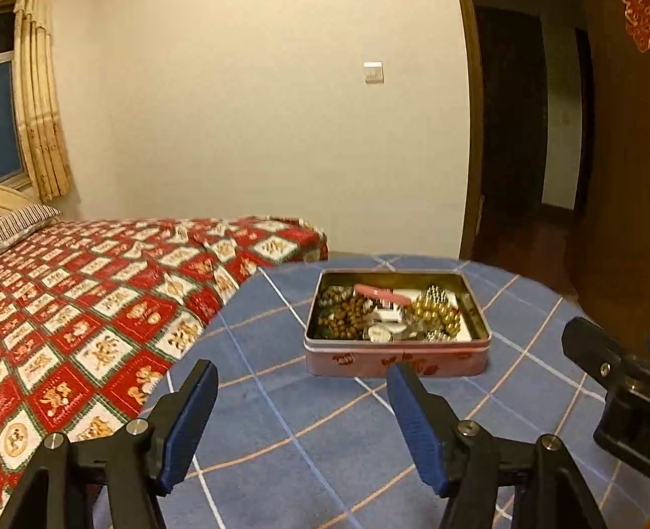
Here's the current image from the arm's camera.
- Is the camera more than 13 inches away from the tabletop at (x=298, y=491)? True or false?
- false
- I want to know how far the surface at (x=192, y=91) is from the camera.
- 1490 millimeters
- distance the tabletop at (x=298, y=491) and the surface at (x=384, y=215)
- 1449 millimeters
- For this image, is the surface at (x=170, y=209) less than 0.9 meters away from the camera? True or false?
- false
